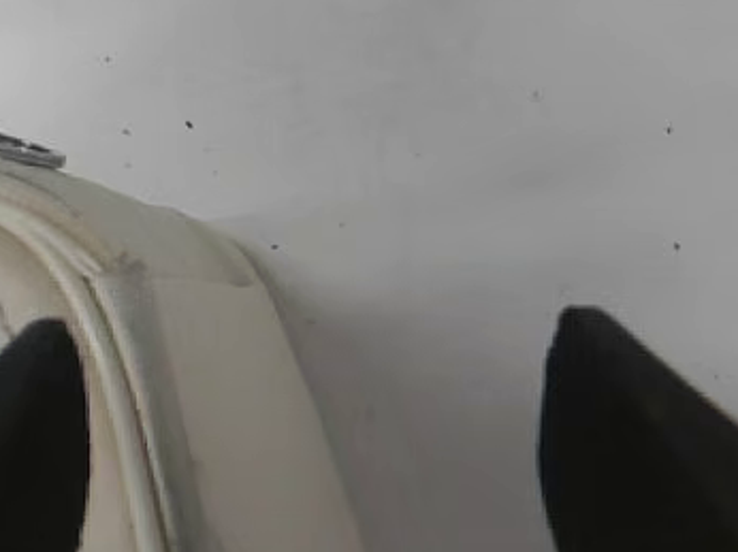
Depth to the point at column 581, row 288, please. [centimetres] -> 27.0
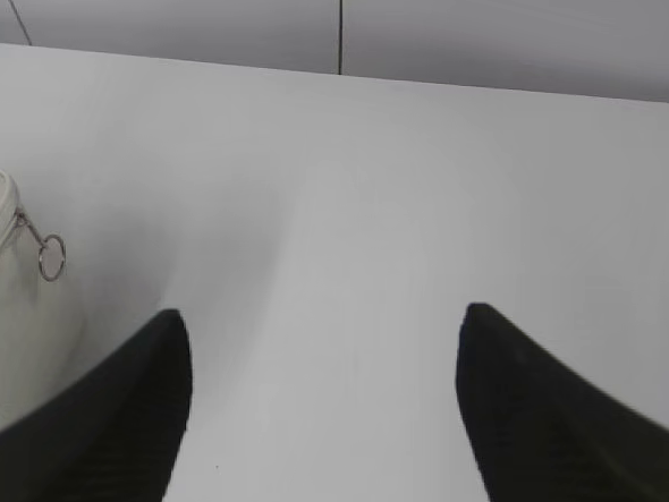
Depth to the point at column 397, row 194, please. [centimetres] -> 49.8
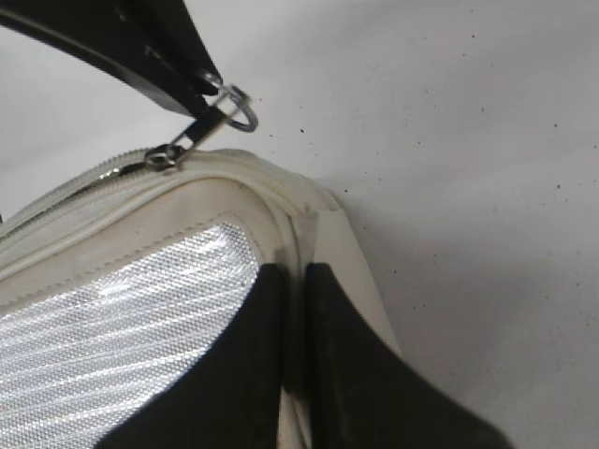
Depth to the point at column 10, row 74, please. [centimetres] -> 30.0
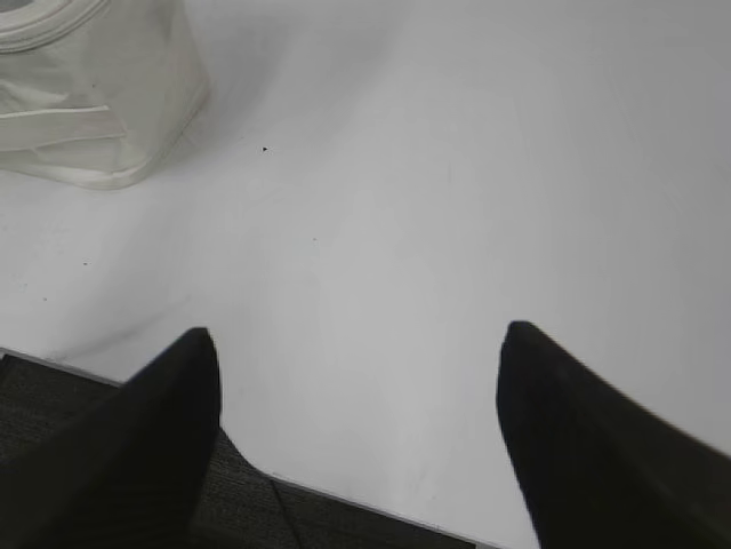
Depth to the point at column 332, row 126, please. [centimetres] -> 42.3
